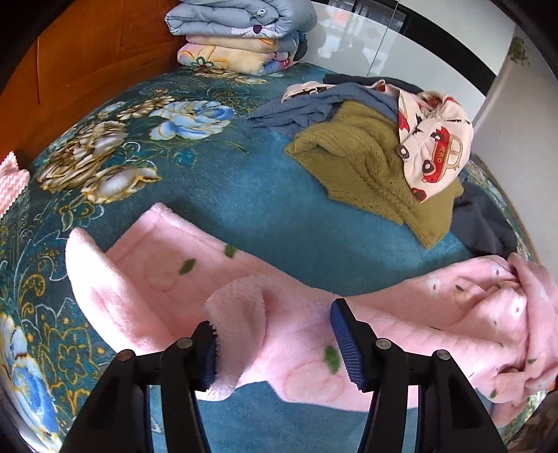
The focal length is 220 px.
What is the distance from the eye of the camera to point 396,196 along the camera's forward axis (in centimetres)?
28.0

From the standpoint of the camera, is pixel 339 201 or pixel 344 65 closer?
pixel 339 201

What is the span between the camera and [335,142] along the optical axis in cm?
29.8

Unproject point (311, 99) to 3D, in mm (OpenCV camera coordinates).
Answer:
(48, -238, 289)

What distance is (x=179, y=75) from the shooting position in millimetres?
497

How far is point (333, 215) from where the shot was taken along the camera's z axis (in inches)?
10.39

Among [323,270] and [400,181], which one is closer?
[323,270]

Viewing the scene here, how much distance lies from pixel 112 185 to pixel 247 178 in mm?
194

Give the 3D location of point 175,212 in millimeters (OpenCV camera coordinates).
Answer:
(-118, -36, 215)

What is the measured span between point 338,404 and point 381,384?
0.093m

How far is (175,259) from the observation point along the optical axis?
0.179m

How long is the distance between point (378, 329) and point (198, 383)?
122mm

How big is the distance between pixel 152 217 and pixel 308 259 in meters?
0.170

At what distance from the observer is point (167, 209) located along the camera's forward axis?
7.92 inches

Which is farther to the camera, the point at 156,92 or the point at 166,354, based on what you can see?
the point at 156,92

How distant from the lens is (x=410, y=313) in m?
0.194

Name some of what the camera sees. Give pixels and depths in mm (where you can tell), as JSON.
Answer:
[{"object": "pink fleece garment", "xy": [296, 328], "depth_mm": 124}, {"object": "car-print cloth", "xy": [435, 139], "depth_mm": 225}, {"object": "wooden headboard", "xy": [87, 59]}, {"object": "teal flowered bedspread", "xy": [216, 194], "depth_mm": 242}, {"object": "dark garment", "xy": [484, 223]}, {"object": "olive knit", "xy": [366, 163], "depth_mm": 306}]

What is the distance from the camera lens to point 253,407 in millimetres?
130
